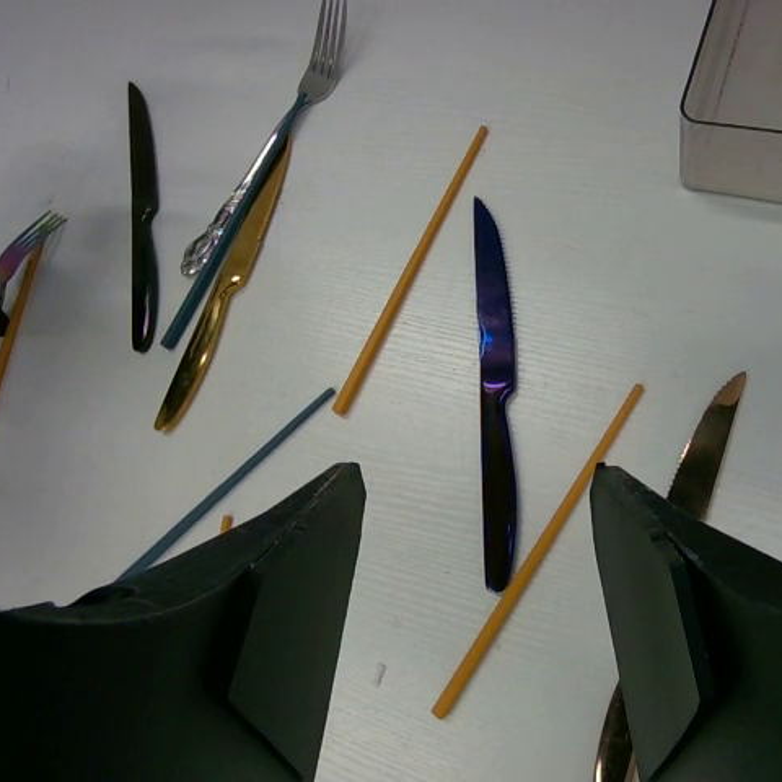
Prompt: Cropping away the half of the image without the gold knife at x=248, y=240, which half would be kept, right or left?
Response: left

Prompt: If the gripper's lateral error is its position minus the black knife at x=144, y=153's, with rightward positive in the camera view, is that error positive or negative?
Response: positive

